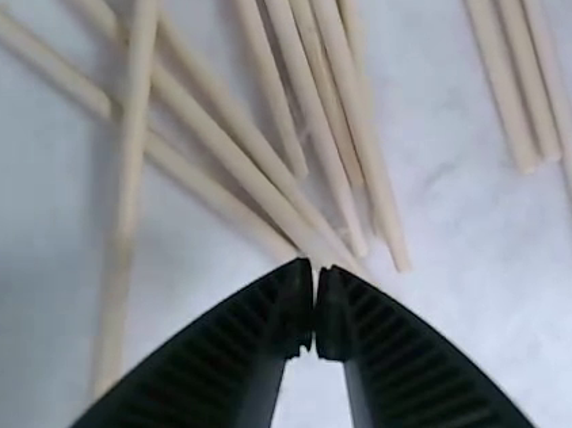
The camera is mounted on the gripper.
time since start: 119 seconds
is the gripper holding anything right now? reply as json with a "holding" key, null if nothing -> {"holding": null}
So how far away from us is the table at 0,314 in this picture? Use a full sentence. -> In camera coordinates, the table at 0,314 has a depth of 15.5 cm.
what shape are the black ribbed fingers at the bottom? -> tapered, narrowing to a tip
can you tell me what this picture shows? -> a black two-fingered gripper is over a pale surface with a bunch of light wooden sticks scattered on it.
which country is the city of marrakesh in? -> marrakesh is in morocco.
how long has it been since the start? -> it's been 119 seconds since the start.
Need depth of the loose chopsticks at 325,146 from the camera. Use a full sentence. -> The distance between the lens and the loose chopsticks at 325,146 is 16.0 cm.
